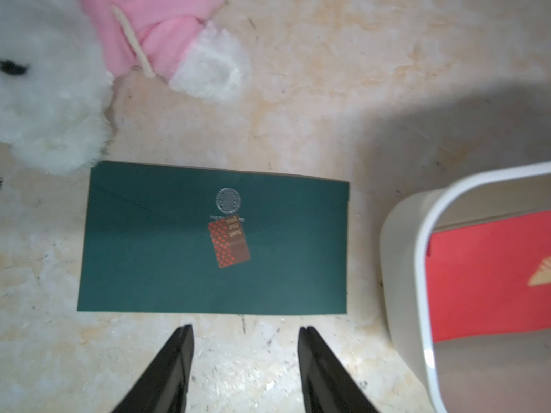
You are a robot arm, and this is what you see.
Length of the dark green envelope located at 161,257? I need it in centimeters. 22.1
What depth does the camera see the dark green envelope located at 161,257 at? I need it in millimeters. 188
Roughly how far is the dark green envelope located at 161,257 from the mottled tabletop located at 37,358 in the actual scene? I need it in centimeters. 11.1
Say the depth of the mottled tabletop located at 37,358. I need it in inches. 6.8
